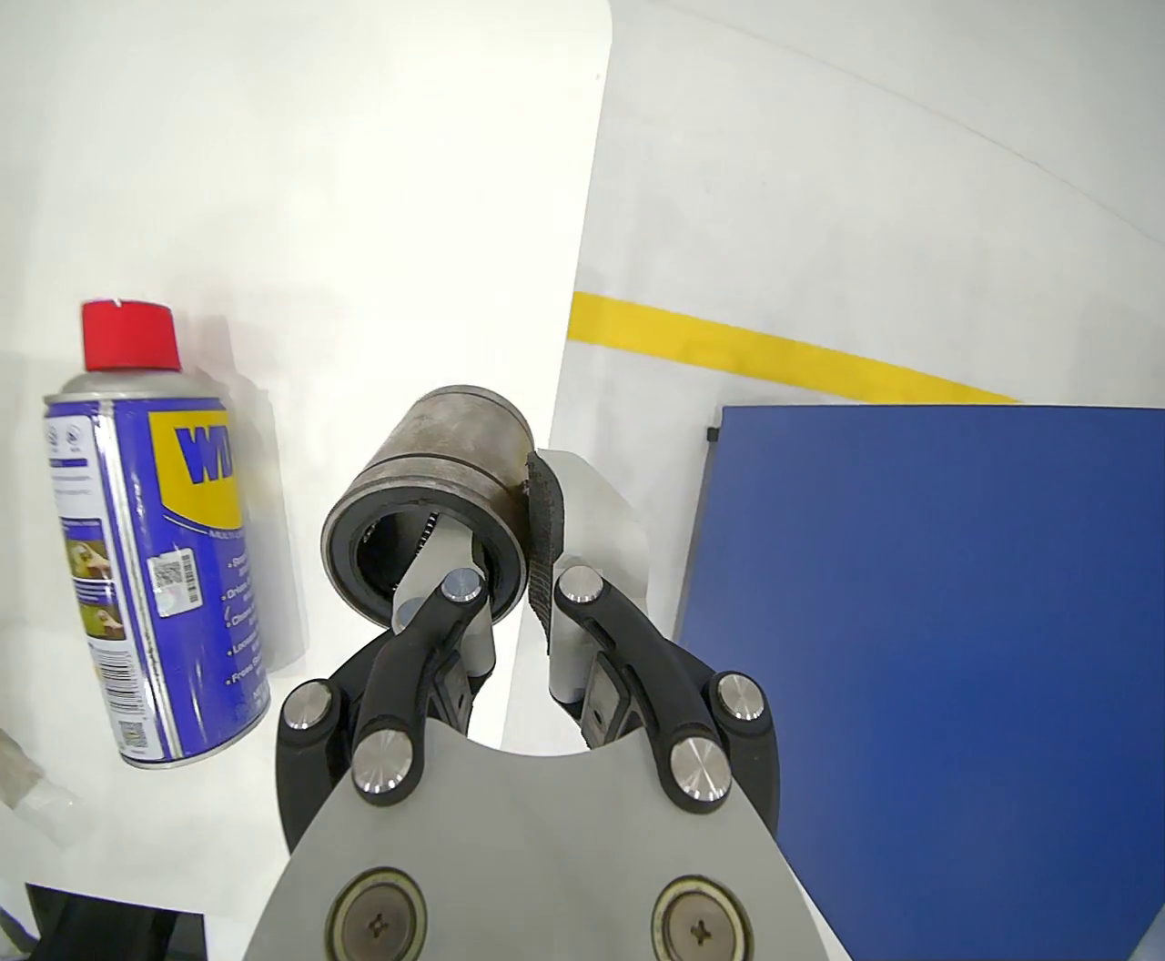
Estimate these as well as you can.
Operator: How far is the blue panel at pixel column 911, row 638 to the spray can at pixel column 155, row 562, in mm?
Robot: About 642 millimeters
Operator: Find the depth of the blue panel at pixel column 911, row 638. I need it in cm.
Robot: About 45.9 centimeters
